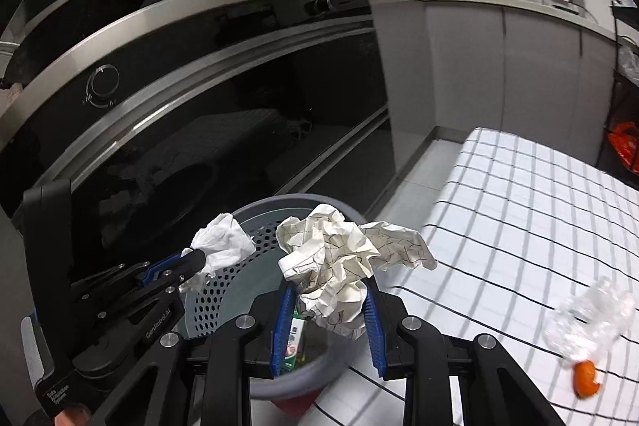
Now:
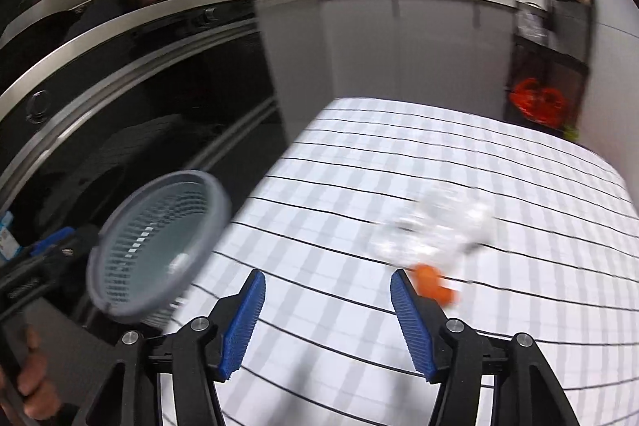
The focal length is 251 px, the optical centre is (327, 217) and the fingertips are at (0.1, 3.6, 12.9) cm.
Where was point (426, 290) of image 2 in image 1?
[586, 385]
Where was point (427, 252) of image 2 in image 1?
[592, 348]
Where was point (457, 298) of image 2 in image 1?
[599, 389]
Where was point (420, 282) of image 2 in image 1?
[582, 377]
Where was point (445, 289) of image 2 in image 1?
[597, 384]
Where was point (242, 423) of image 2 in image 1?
out of view
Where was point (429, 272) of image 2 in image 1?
[590, 369]
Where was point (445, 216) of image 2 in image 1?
[606, 310]
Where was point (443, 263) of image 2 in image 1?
[596, 356]
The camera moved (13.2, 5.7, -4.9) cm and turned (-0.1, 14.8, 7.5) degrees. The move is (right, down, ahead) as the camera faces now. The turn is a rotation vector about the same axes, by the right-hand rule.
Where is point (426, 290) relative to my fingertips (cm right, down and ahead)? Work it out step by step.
Same point in image 1: (586, 385)
Lens distortion: too large to triangulate
Depth by eye: about 19.0 cm
Right of the camera: about 8.2 cm
Down from the camera: about 6.0 cm
Offset = (right, down, depth) - fingertips = (8.2, 6.0, 19.0) - (0.1, 3.6, 12.9) = (8.1, 2.4, 6.1) cm
Between the fingers? no
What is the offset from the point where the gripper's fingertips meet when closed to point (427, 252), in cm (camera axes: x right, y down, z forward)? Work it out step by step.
Same point in image 1: (592, 348)
Lens distortion: too large to triangulate
Depth by eye: about 21.0 cm
Right of the camera: about 8.9 cm
Down from the camera: about 3.1 cm
Offset = (right, down, depth) - fingertips = (8.9, 3.1, 21.0) - (0.1, 3.6, 12.9) = (8.8, -0.5, 8.1) cm
Between the fingers? no
